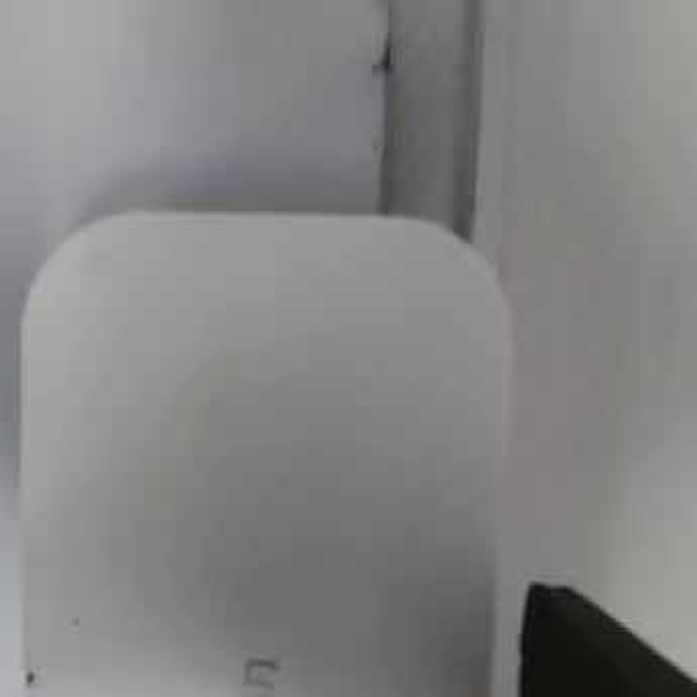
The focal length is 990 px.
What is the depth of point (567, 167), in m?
0.155
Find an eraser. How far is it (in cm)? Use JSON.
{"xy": [263, 612], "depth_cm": 13.0}
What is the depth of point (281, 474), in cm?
12.7
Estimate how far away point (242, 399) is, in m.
0.126
